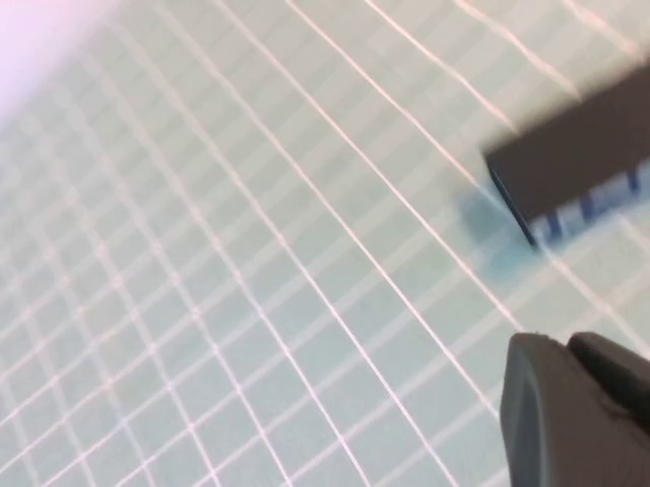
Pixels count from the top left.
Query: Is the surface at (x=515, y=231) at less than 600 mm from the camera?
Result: Yep.
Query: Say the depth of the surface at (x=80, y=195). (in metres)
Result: 0.61 m.
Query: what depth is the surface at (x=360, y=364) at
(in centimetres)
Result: 45 cm.
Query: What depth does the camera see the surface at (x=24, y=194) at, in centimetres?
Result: 64 cm.
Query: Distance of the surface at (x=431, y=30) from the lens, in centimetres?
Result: 51 cm.
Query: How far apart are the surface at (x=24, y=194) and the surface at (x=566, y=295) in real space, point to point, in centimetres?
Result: 53 cm.
